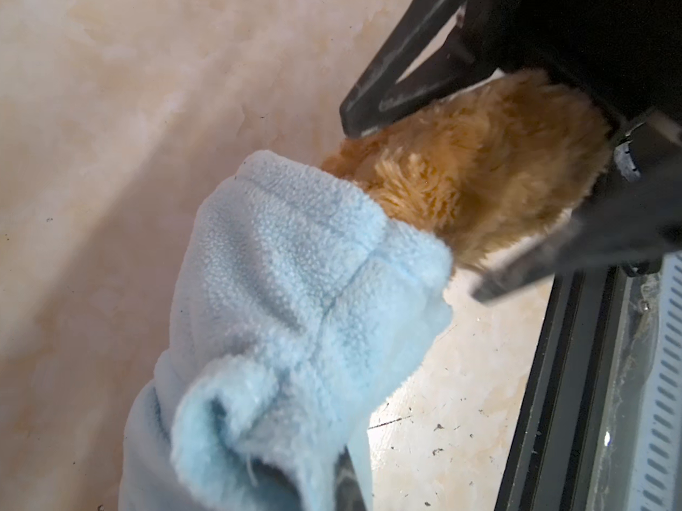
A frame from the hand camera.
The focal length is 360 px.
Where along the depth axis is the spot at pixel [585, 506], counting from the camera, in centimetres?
28.4 centimetres, roughly.
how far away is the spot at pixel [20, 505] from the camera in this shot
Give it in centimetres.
Roughly 18.0 centimetres.
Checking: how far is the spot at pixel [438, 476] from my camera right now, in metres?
0.259 metres, roughly.
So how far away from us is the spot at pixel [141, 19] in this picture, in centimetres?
Looks like 26.8 centimetres.
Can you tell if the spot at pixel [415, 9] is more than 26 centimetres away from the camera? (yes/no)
no
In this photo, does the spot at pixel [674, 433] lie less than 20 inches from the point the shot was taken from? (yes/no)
yes
